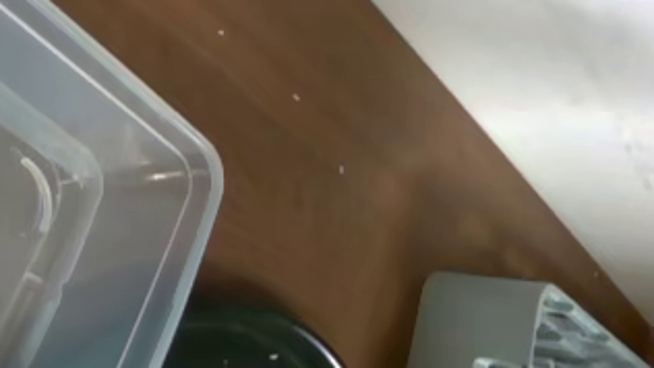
distance from camera to the surface at (522,350) (centimeters): 54.4
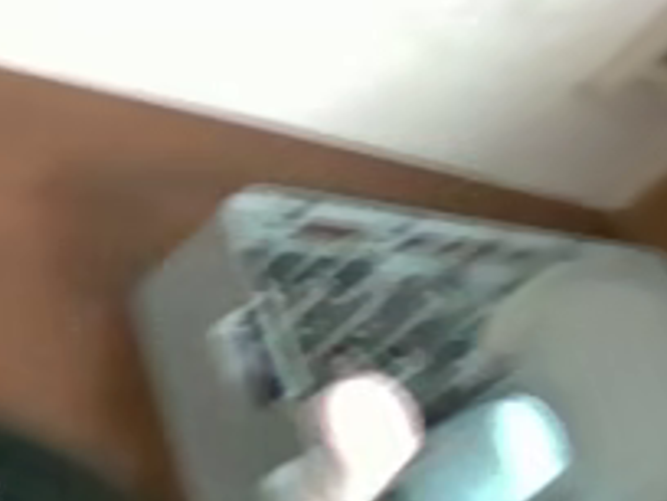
distance from camera to the surface at (99,204) (centimeters): 69.6
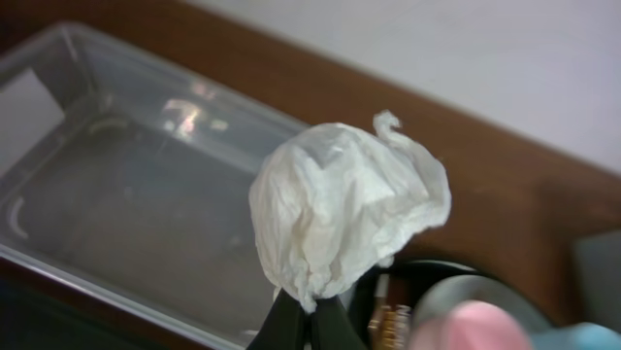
distance from camera to the surface at (243,258) (centimeters): 32.1
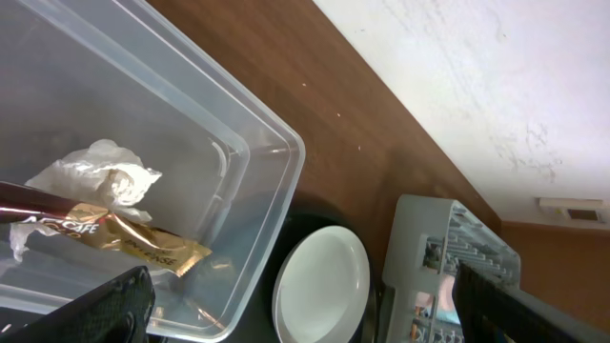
distance from camera to the surface at (472,16) (centimeters): 39.9
